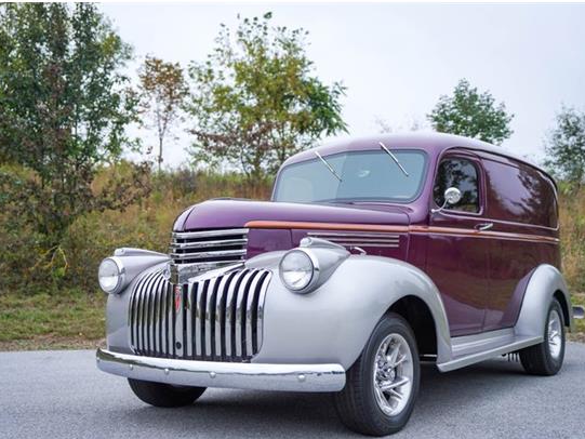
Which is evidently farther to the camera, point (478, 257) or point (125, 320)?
point (478, 257)

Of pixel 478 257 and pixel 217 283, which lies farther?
pixel 478 257

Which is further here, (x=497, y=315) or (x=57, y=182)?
(x=57, y=182)

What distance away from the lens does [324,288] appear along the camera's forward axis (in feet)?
12.7

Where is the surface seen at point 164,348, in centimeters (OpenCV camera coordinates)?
(-78, 79, 432)

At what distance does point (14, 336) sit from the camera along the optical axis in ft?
29.7

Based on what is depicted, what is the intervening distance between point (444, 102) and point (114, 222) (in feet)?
23.2

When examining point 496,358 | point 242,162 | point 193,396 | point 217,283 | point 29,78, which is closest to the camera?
point 217,283

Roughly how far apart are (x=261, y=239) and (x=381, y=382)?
1115 millimetres

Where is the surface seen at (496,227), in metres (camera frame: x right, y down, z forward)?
(1.73, 0.07, 5.92)

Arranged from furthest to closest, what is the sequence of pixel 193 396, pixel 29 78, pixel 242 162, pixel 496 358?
pixel 242 162 → pixel 29 78 → pixel 496 358 → pixel 193 396

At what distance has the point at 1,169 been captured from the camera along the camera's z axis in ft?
37.4

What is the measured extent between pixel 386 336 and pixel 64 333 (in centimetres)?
636

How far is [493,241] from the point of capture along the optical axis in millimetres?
5810

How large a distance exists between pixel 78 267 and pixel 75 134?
2155 mm

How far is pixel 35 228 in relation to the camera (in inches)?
456

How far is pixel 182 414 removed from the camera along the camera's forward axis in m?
4.85

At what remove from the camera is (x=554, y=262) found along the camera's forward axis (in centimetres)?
702

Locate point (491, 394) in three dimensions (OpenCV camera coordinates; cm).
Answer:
(159, 139, 557)

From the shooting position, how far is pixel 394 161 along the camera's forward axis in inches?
210

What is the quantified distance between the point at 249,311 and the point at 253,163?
441 inches

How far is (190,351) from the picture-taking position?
13.6 feet

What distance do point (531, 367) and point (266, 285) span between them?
3.54m
